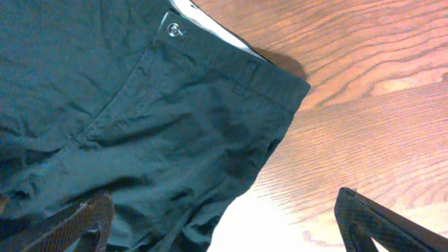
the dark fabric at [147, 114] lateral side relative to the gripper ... left
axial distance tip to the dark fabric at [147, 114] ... 22 centimetres
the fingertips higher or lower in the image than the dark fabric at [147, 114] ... lower
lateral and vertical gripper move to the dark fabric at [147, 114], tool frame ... 10 centimetres left, 4 centimetres down
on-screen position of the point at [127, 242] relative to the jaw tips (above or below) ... below
